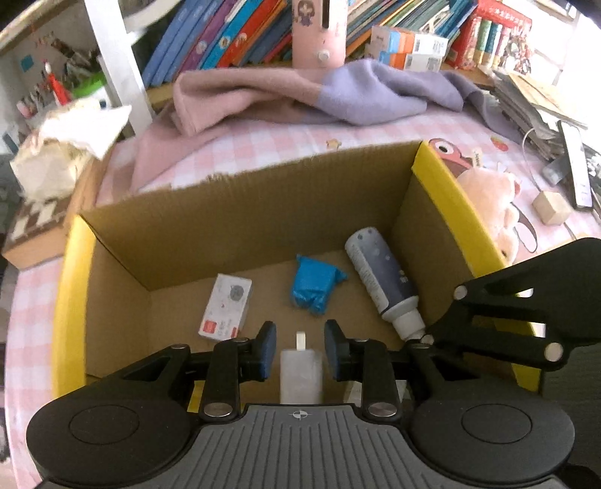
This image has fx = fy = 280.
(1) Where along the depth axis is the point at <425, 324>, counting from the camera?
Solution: around 20.1 cm
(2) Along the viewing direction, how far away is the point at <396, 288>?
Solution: around 20.0 cm
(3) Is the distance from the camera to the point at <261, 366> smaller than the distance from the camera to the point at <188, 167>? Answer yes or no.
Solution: yes
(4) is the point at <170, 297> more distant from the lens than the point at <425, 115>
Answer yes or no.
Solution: no
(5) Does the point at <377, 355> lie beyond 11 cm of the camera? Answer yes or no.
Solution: no
